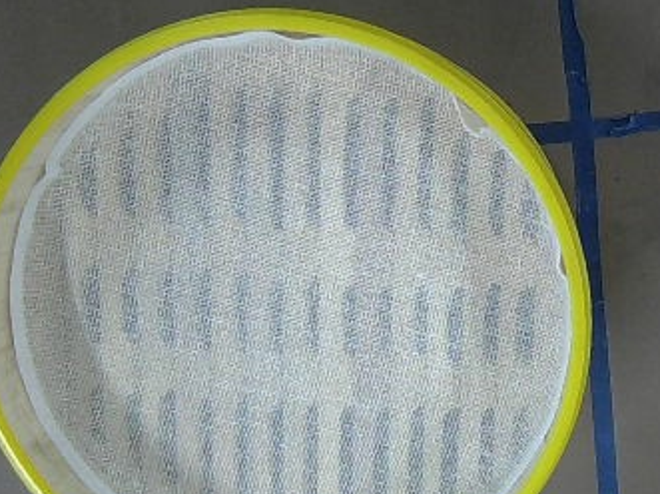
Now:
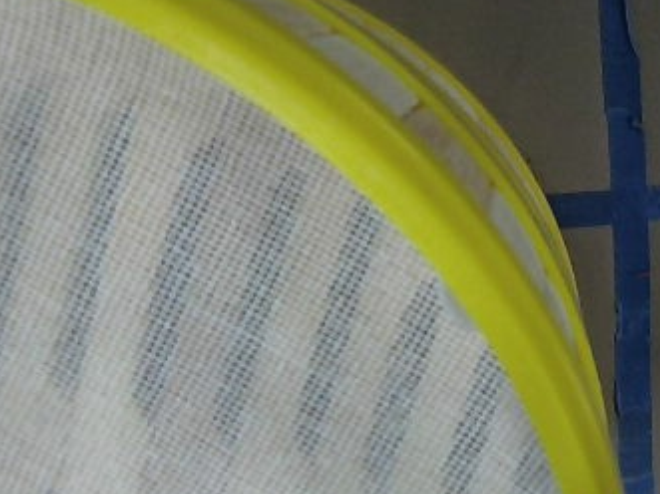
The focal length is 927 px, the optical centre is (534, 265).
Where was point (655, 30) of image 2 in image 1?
[591, 25]
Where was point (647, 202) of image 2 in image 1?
[592, 127]
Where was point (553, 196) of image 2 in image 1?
[534, 125]
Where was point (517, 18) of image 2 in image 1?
[511, 20]
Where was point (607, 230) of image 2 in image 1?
[568, 145]
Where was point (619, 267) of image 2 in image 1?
[576, 168]
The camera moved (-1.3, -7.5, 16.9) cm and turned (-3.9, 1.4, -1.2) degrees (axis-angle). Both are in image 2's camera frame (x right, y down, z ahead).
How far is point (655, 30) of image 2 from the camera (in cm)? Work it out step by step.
Same point in image 1: (591, 25)
Lens distortion: small
With the camera's turn undone = (591, 25) rotated by (3.9, -1.4, 1.2) degrees = (575, -42)
Shift in x = 575 - 655 = -80 px
Pixels from centre = 575 - 534 = 41 px
Depth = (focal length * move right - pixels from centre * move ahead) / shift = (927 * (-1.3) - 41 * 16.9) / (-80) = (-1205.1 - 692.9) / (-80) = -1898 / (-80) = 23.7 cm
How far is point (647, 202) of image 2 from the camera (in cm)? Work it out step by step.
Same point in image 1: (592, 127)
Lens distortion: small
With the camera's turn undone = (592, 127) rotated by (3.9, -1.4, 1.2) degrees = (573, 63)
Shift in y = 63 - 202 = -139 px
Pixels from centre = 63 - 265 = -202 px
Depth = (focal length * move down - pixels from centre * move ahead) / shift = (927 * (-7.5) - (-202) * 16.9) / (-139) = (-6952.5 - (-3413.8)) / (-139) = -3538.7 / (-139) = 25.5 cm
